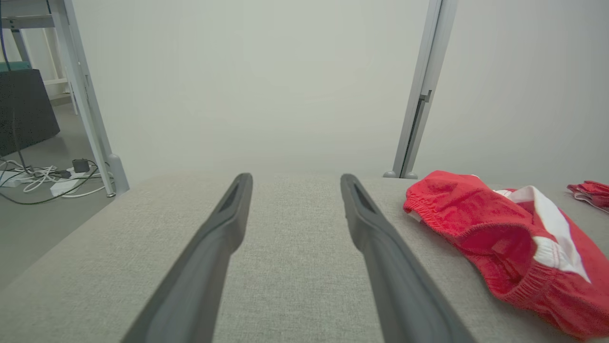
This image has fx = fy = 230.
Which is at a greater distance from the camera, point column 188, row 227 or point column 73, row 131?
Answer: point column 73, row 131
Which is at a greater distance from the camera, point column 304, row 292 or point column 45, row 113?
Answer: point column 45, row 113
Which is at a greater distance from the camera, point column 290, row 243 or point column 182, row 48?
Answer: point column 182, row 48
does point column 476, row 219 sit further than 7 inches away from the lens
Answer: yes
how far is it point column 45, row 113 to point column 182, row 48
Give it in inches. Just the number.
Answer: 69.1
